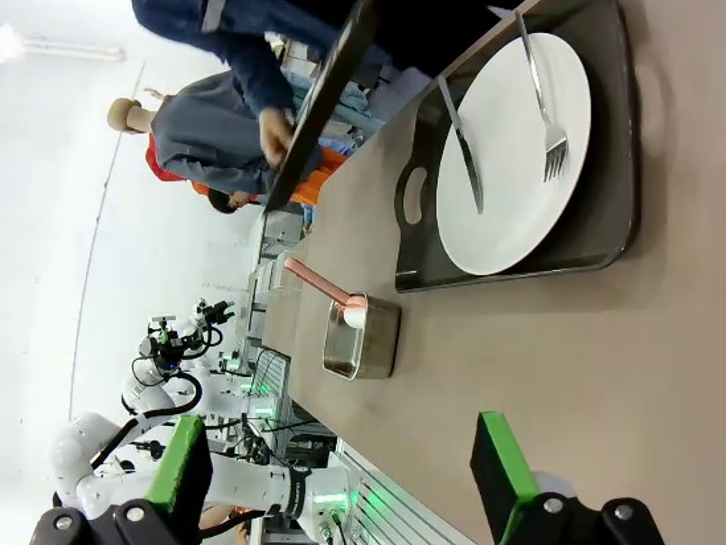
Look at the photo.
How far does the camera sit from the spot at 544,535?
Answer:
90mm.
How far does the camera sit from the spot at 499,181?
Answer:
480mm.
How far does the camera sit from the spot at 384,435?
Answer:
640mm.
How far does the camera sit from the spot at 86,275?
Answer:
4077mm.
How far does the camera sit from the spot at 677,273?
Answer:
274mm.
How far does the camera sit from the spot at 590,368?
Answer:
334mm.
i need the depth for the spot at 645,286
Answer:
299mm.
